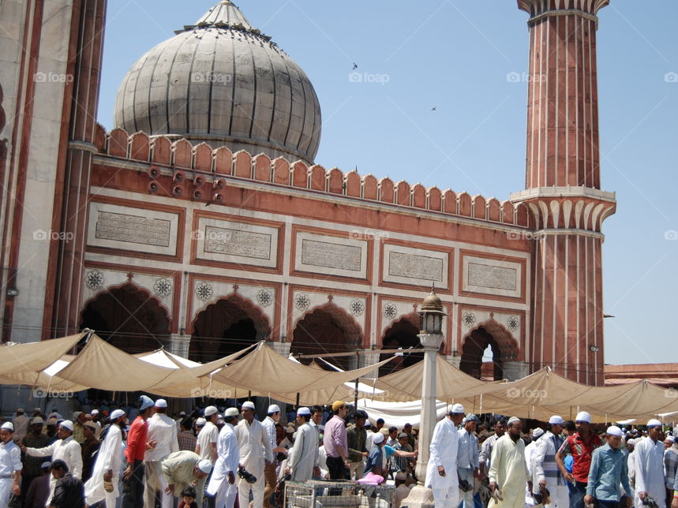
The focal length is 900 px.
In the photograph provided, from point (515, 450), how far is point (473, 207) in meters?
13.1

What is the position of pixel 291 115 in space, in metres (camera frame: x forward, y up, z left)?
(21.97, 3.38, 1.15)

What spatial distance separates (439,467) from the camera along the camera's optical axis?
7.39 meters

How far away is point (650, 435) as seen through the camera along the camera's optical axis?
7.71 meters

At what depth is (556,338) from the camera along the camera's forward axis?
19971 millimetres

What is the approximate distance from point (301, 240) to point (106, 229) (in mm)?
3911

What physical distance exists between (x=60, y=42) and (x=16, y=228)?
10.9ft

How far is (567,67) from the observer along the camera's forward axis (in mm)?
20823

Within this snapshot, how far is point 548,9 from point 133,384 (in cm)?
1474

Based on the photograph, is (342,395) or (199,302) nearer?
(342,395)

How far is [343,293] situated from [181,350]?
360cm

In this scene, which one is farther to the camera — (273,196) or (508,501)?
(273,196)

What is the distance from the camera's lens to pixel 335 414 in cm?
921

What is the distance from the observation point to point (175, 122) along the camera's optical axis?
2095 cm

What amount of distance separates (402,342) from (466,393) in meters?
10.8

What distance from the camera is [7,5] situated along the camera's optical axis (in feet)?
49.6

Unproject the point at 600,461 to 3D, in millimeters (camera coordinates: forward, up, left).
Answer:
(7139, -1656, -2080)

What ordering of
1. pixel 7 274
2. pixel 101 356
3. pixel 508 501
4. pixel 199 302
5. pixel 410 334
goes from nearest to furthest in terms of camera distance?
1. pixel 508 501
2. pixel 101 356
3. pixel 7 274
4. pixel 199 302
5. pixel 410 334

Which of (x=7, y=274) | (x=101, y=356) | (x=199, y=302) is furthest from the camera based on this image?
(x=199, y=302)

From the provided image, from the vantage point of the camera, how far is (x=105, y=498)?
7336 millimetres

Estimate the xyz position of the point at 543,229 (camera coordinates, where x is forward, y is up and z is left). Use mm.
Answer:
(20630, 572, -4699)

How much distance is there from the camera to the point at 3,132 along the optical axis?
14.7m

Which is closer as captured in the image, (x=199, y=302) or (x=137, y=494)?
(x=137, y=494)
